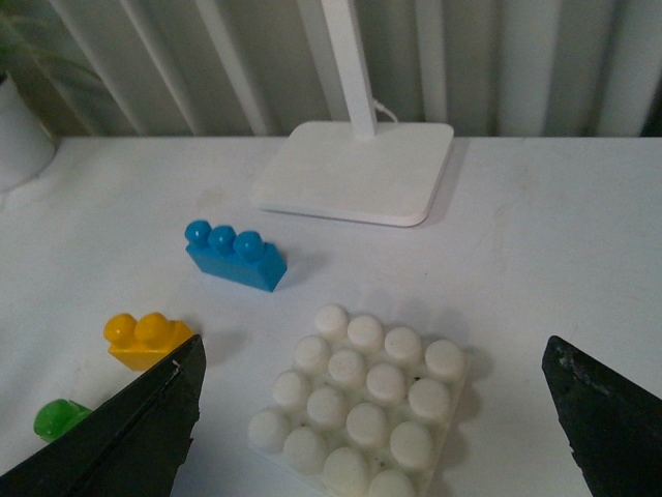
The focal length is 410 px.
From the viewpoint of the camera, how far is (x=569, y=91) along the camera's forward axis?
1.521ft

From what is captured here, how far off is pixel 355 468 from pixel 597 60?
1.529 ft

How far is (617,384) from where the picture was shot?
0.079 metres

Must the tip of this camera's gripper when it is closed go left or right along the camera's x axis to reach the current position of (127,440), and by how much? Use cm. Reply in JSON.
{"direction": "left", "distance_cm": 4.2}

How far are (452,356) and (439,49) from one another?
0.336m

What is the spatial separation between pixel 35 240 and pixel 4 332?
0.159m

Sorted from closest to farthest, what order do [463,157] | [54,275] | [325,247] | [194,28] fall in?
[325,247], [463,157], [54,275], [194,28]

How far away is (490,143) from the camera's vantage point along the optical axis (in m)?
0.452

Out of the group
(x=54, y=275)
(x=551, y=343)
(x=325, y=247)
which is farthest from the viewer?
(x=54, y=275)

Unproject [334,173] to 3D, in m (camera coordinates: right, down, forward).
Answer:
(0.004, -0.088, 0.455)

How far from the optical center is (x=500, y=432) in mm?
262

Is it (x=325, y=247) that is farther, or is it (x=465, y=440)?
(x=325, y=247)

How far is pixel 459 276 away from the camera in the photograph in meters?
0.347

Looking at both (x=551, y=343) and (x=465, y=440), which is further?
(x=465, y=440)

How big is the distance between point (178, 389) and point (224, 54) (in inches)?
21.95

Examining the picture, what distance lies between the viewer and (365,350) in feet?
0.988

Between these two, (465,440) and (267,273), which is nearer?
(465,440)

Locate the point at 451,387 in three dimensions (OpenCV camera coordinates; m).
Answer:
(0.081, 0.090, 0.276)

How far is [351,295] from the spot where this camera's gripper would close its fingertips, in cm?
26.3

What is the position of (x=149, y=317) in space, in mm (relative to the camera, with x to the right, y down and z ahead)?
(-145, 51, 327)

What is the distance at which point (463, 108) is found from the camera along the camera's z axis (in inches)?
20.17

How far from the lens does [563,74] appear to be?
1.476ft

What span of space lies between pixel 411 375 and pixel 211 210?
1.063ft

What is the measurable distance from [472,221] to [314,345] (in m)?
0.191

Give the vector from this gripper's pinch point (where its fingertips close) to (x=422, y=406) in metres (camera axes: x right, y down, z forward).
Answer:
(0.050, 0.074, 0.159)

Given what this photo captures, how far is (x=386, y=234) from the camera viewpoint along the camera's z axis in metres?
0.401

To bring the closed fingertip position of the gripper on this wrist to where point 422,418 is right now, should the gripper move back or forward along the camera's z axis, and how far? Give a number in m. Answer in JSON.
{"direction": "forward", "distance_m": 0.158}
